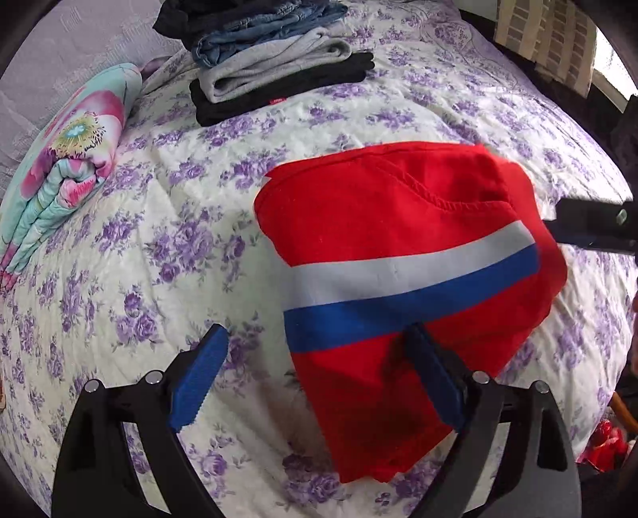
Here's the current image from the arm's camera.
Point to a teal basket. There isn't a teal basket in this view.
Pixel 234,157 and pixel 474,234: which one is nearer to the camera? Should be pixel 474,234.
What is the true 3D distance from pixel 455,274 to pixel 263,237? Best guess: 132 millimeters.
